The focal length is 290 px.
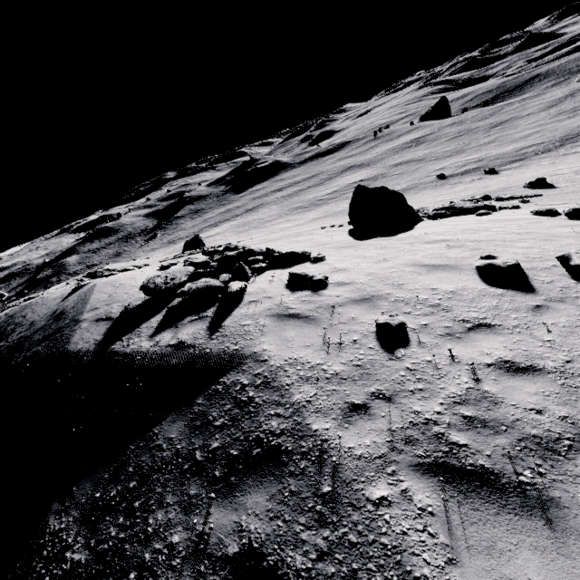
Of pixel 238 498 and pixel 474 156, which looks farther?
pixel 474 156

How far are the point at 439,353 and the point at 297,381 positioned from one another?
2.31 m

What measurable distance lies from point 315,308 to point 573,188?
21759 millimetres

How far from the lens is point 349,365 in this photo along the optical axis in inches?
184

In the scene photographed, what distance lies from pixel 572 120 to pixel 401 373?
5735cm

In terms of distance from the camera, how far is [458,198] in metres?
25.1

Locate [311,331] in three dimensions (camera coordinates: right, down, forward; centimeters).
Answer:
(42, 81, 571)

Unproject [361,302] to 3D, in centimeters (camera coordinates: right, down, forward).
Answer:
(160, 27, 650)

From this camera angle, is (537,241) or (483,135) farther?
(483,135)

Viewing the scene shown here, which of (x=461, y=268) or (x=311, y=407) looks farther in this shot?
(x=461, y=268)

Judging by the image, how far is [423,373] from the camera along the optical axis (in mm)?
4293

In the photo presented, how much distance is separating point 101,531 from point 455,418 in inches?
188

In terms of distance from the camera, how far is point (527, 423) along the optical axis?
340cm

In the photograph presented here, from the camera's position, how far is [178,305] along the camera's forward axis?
26.6 ft

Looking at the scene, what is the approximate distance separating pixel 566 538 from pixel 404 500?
1285 millimetres

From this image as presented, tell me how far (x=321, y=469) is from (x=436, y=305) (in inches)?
160

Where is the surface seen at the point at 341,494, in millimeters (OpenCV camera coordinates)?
(546, 2179, 3092)

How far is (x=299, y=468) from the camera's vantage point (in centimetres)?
346

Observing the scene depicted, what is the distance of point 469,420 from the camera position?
3.54m

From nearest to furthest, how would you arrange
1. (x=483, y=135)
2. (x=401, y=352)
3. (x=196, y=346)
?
(x=401, y=352), (x=196, y=346), (x=483, y=135)

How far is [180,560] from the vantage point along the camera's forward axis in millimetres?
3184

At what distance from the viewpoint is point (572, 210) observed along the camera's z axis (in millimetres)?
10555

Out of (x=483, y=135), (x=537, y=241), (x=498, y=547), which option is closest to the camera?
(x=498, y=547)
